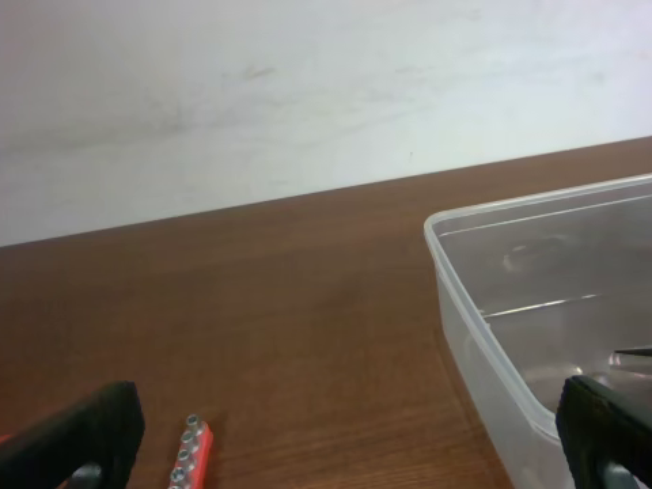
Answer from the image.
The point at (425, 106) or the point at (398, 313), which one's closer? Tell me briefly.
The point at (398, 313) is nearer.
What is the distance between the camera and the point at (548, 127), in inches? Tell me briefly.
Looks like 23.9 inches.
Give me the depth of the point at (347, 355). I need it in inches. Tell me briefly.
The depth is 13.6 inches.
Where along the depth axis is the point at (31, 295), counting from the camera, in inches? Tell me briefly.
20.2 inches.
